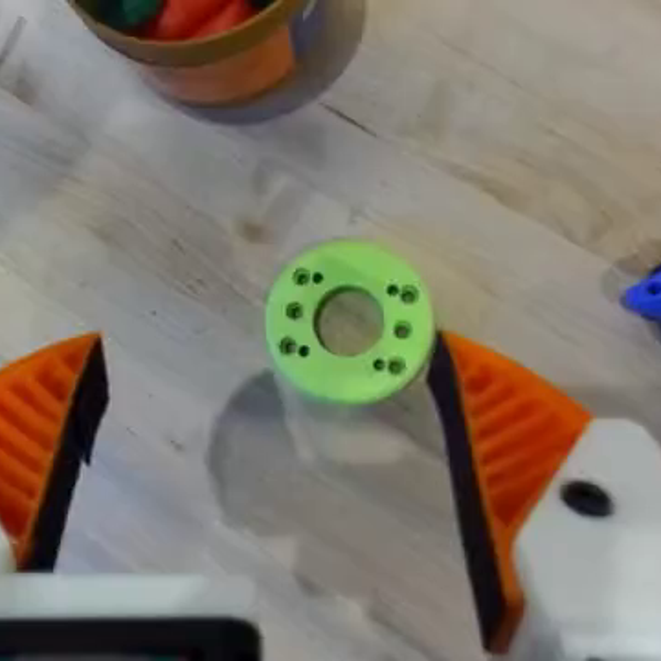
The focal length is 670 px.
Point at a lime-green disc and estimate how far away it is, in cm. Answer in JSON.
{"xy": [336, 267], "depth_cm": 36.1}
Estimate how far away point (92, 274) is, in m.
0.404
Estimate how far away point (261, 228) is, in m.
0.390
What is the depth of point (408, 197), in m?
0.379
